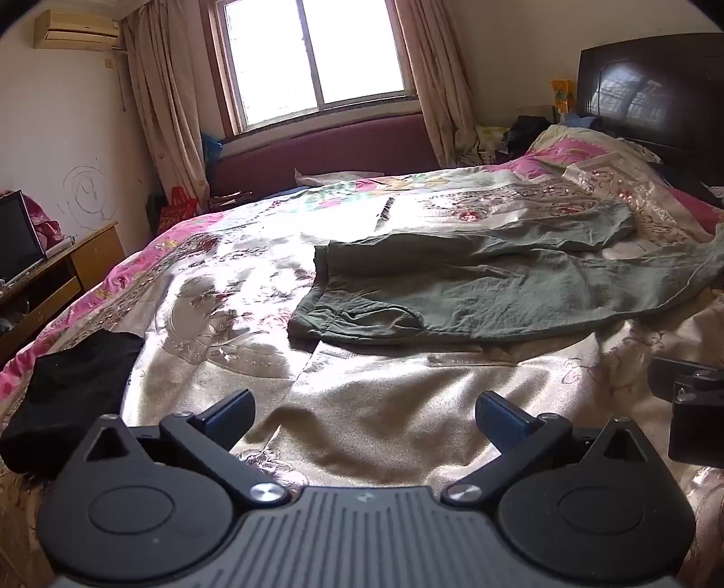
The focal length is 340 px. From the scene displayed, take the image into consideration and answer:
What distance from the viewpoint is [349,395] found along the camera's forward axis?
0.28 metres

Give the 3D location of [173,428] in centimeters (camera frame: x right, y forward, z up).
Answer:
(-5.4, 8.1, -3.2)

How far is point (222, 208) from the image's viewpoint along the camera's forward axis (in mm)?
2024

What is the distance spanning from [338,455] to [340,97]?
264.4 centimetres

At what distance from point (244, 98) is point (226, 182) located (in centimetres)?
75.9

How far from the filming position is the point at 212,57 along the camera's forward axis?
6.077 ft

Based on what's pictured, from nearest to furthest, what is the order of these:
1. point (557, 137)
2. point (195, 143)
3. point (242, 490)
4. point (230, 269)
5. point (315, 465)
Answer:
point (242, 490) → point (315, 465) → point (230, 269) → point (557, 137) → point (195, 143)

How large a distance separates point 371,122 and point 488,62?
981mm

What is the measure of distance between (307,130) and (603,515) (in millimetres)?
2580

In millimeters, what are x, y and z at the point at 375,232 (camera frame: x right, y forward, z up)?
(22, 670, 165)

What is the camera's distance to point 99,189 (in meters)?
1.70

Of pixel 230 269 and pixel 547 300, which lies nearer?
pixel 547 300

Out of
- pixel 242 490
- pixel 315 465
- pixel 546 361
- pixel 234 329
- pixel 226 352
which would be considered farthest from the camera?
pixel 234 329

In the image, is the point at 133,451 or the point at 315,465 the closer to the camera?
the point at 133,451

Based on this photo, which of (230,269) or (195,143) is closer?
(230,269)

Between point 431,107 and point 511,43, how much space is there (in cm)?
79.3

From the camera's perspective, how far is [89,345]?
15.51 inches

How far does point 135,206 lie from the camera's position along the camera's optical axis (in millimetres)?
2102

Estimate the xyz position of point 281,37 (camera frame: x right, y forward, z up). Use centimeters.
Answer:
(-65.9, 193.1, 217.2)

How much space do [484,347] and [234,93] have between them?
2.77 m

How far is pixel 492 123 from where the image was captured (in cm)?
198.1

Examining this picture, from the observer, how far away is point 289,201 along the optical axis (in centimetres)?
124.0

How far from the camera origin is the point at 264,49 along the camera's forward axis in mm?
1977
